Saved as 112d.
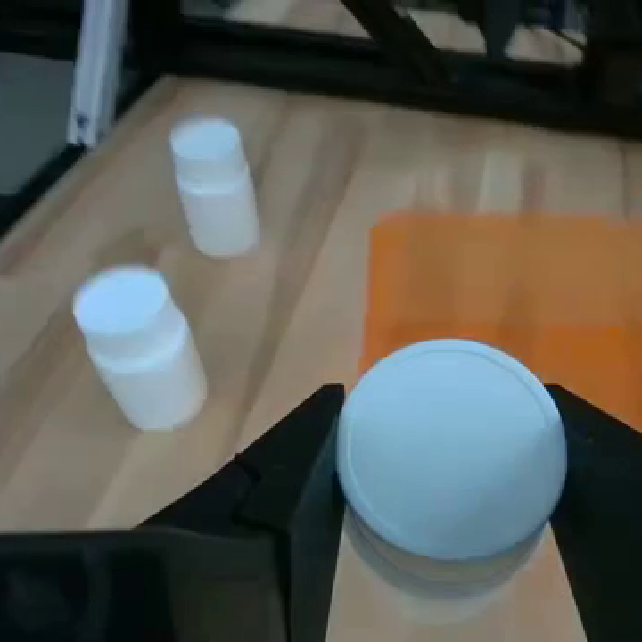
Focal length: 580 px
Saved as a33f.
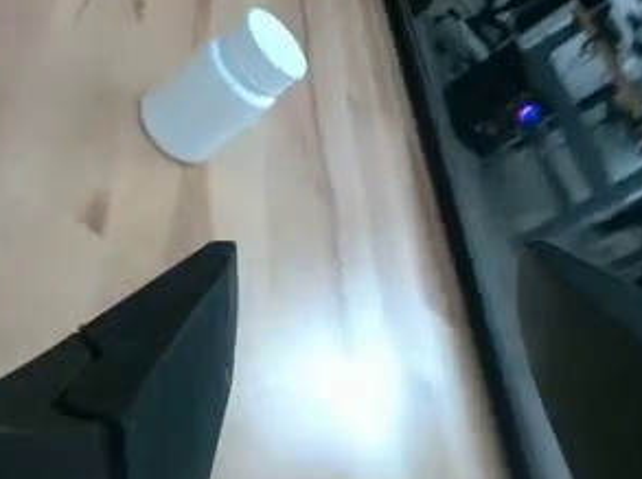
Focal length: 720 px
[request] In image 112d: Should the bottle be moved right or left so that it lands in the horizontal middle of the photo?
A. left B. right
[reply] B. right
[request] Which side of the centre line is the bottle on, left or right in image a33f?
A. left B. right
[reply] A. left
